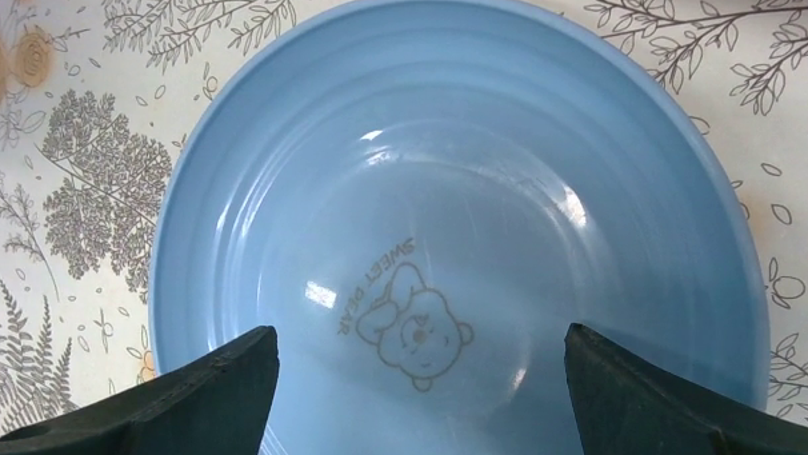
[request] What's the approach distance from the fingertips to the blue plate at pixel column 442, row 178? Answer in a sentence.
[reply] The remaining forward travel before the fingers are even with the blue plate is 55 mm.
[request] How far is the blue plate laterally from where the fingertips are? Answer in a sentence.
[reply] To line the gripper up with the blue plate, it needs to move 7 mm right.
